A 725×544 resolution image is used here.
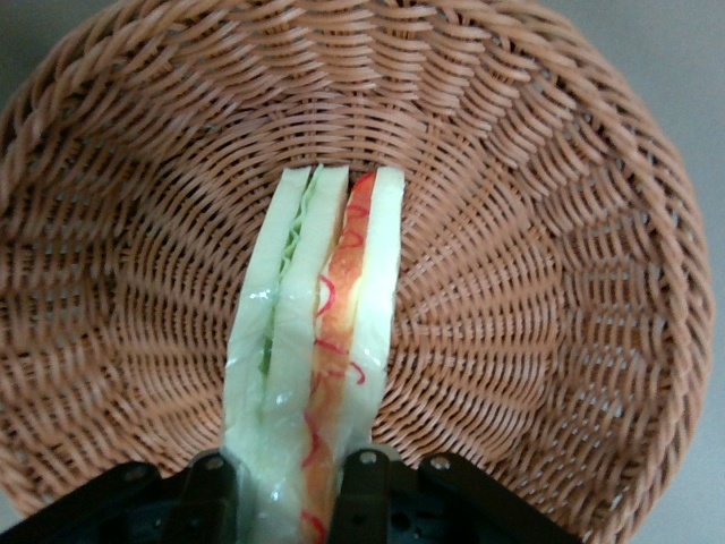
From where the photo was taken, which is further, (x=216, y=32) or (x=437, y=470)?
(x=216, y=32)

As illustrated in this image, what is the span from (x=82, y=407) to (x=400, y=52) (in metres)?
0.21

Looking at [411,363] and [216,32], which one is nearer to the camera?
[216,32]

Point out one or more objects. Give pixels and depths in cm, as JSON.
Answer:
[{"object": "sandwich", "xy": [323, 328], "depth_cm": 13.0}, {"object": "basket", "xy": [545, 282], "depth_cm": 20.6}]

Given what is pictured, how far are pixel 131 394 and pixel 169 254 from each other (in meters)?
0.08

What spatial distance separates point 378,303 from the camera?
0.447ft

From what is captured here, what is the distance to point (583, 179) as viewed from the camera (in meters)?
0.17

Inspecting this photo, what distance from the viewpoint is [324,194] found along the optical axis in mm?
164

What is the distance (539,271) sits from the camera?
0.20 metres

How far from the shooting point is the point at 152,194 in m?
0.20

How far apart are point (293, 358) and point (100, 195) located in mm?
125

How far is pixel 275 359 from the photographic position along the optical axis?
0.12 meters

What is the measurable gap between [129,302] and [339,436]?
143mm

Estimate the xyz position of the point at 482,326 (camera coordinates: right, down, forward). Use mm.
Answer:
(56, 23, 210)

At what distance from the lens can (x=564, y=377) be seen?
0.21 m

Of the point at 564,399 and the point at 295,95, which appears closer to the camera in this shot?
the point at 295,95

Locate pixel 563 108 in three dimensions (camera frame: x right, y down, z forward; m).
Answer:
(0.072, -0.062, 0.159)

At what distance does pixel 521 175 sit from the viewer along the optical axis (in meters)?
0.19
